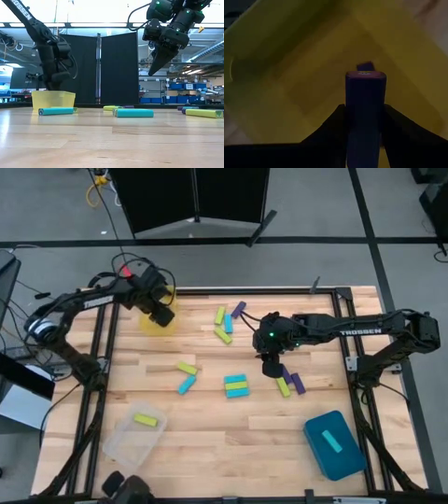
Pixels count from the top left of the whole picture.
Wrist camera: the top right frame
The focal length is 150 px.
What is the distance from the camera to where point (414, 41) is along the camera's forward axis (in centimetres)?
14.5

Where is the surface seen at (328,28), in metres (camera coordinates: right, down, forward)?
(-0.008, -0.058, 0.160)

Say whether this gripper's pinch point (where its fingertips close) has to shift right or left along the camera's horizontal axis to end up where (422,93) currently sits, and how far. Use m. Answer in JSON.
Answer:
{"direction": "right", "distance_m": 0.066}

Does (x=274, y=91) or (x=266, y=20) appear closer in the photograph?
(x=266, y=20)

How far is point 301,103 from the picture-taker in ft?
0.546

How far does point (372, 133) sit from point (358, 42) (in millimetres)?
99

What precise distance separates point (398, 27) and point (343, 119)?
0.384 ft

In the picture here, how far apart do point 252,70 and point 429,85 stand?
0.170 meters

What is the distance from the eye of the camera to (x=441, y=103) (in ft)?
0.459

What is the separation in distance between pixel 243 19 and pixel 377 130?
11.1 cm

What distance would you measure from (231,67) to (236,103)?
0.028 metres

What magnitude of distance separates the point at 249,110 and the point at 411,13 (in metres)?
0.172

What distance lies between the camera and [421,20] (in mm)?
143

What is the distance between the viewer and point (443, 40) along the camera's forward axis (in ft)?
0.458

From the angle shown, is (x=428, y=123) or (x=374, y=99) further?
(x=428, y=123)

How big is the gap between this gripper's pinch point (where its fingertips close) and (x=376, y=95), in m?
0.031

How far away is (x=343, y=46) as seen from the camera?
0.158 metres

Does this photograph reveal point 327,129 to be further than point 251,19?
No

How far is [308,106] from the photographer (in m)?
0.165

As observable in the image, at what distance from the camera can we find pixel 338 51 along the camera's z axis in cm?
15.9

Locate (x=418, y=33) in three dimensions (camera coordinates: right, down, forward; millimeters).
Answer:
(82, -51, 144)

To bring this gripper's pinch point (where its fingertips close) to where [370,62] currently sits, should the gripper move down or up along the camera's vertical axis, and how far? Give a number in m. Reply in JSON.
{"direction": "up", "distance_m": 0.042}

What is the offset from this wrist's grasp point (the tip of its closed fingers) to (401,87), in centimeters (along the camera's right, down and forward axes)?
(4.6, -1.7, 3.9)

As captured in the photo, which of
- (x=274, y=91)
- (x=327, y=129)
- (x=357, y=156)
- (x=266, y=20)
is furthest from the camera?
(x=274, y=91)

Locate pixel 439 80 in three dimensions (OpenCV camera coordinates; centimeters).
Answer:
(10.3, -0.4, 14.0)

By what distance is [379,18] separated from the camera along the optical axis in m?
0.151

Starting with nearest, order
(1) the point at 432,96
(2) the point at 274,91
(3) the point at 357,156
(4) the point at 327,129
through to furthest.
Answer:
(4) the point at 327,129, (3) the point at 357,156, (1) the point at 432,96, (2) the point at 274,91
